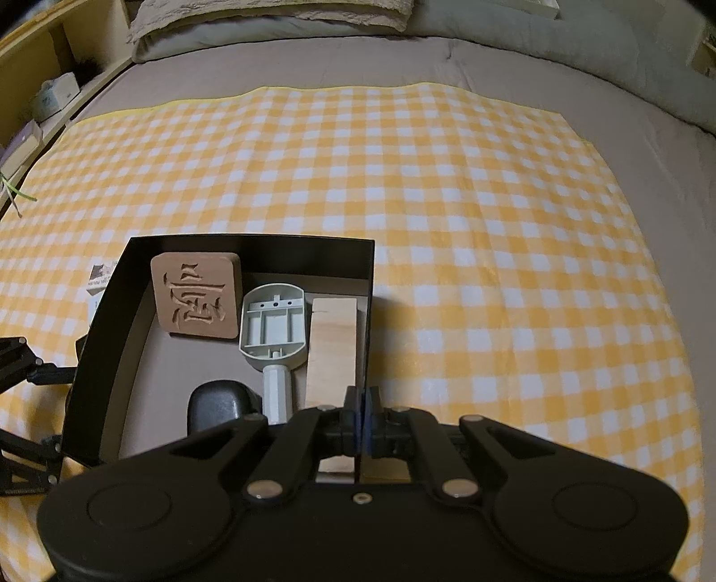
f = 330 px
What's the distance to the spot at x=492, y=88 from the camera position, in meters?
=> 0.460 m.
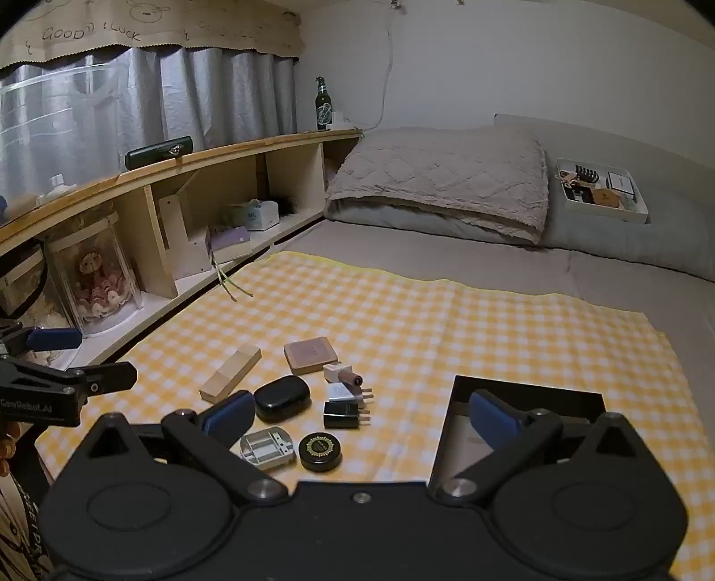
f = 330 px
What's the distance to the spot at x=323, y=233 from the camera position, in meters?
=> 1.008 m.
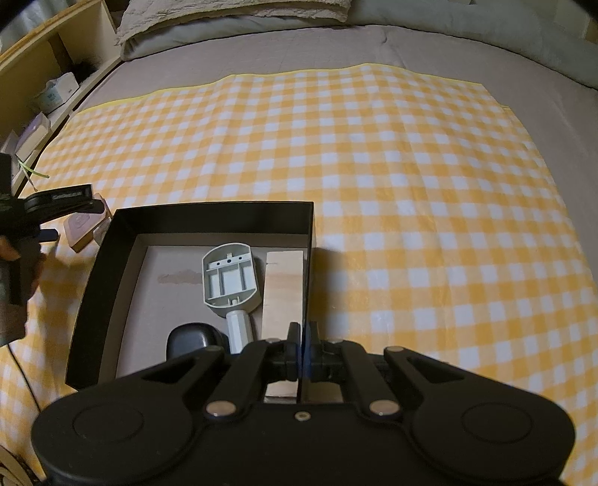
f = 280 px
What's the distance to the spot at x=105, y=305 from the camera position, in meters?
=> 0.213 m.
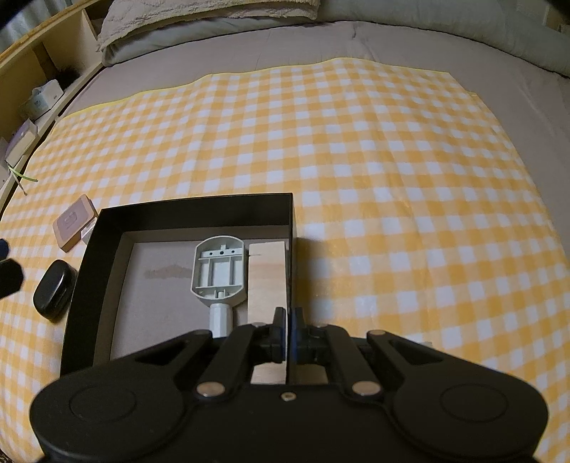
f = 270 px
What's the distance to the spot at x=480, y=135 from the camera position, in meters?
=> 0.313 m.
